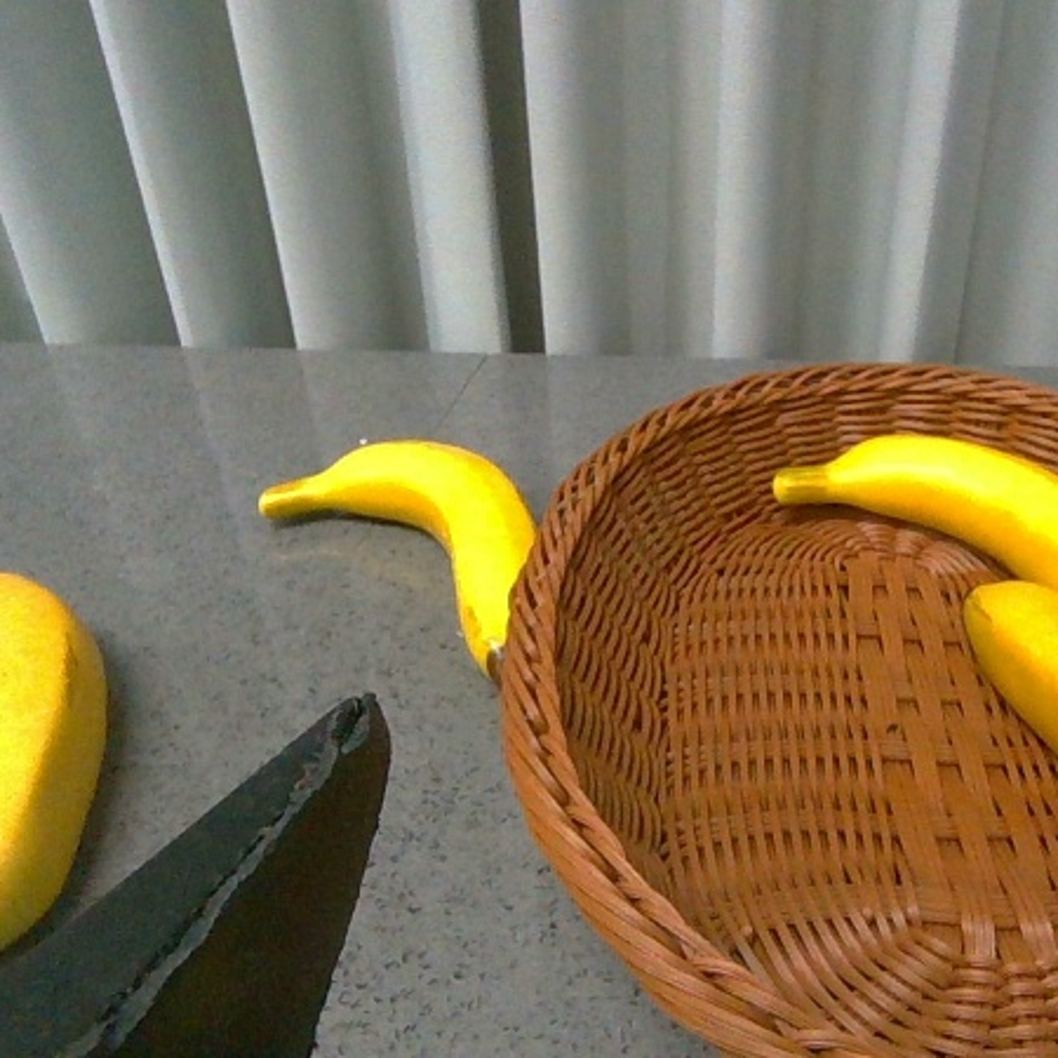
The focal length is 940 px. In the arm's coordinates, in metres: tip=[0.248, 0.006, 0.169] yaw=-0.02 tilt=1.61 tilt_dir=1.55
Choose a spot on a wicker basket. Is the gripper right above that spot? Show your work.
Wicker basket: pixel (612, 727)
Spot straight below the gripper: below the picture
Offset right in the picture ≈ -0.028 m
Offset up in the picture ≈ 0.142 m
Picture right, in the arm's axes = (cos(yaw), sin(yaw)) = (cos(-0.02), sin(-0.02)) = (1.000, -0.020)
Picture up, in the arm's axes = (-sin(yaw), cos(yaw)) = (0.020, 1.000)
Move = offset right × picture right + offset up × picture up = -0.028 × (1.000, -0.020) + 0.142 × (0.020, 1.000) = (-0.025, 0.143) m
Goal = tip + move = (0.248, 0.006) + (-0.025, 0.143) = (0.223, 0.149) m
Distance to move = √((-0.025)² + 0.143²) = 0.145 m
Lined up (within 0.02 m)? 0.145 ≥ 0.02, so no
